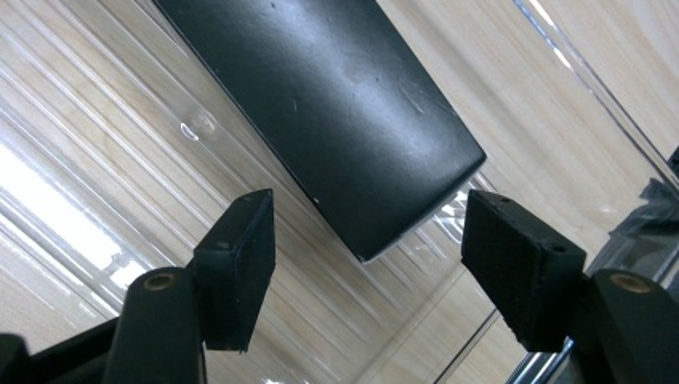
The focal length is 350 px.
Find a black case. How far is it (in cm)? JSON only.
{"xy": [313, 63], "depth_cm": 9.2}
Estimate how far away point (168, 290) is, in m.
0.06
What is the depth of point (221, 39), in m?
0.09
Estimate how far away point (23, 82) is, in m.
0.13
